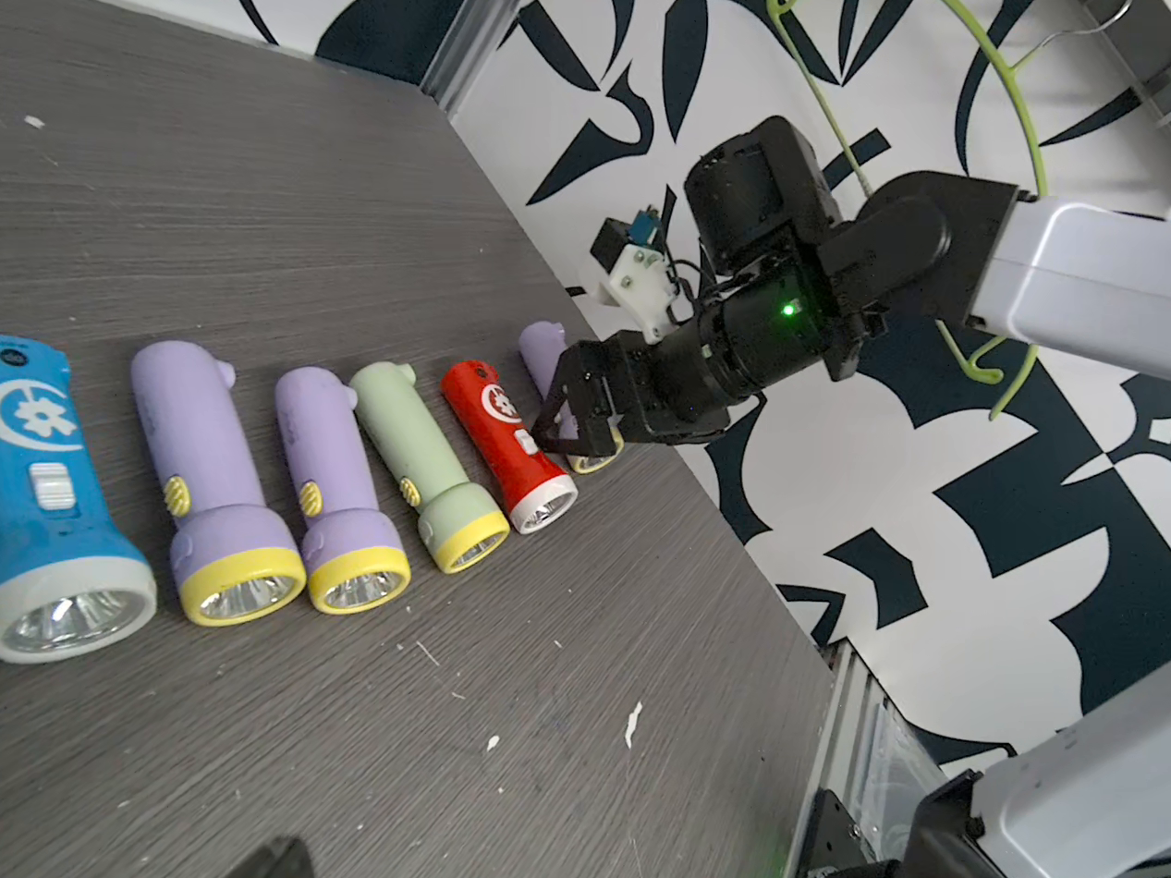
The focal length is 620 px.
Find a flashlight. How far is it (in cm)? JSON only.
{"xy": [66, 583], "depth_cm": 20.2}
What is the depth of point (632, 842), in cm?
36.8
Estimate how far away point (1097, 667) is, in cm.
59.2
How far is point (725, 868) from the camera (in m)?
0.41
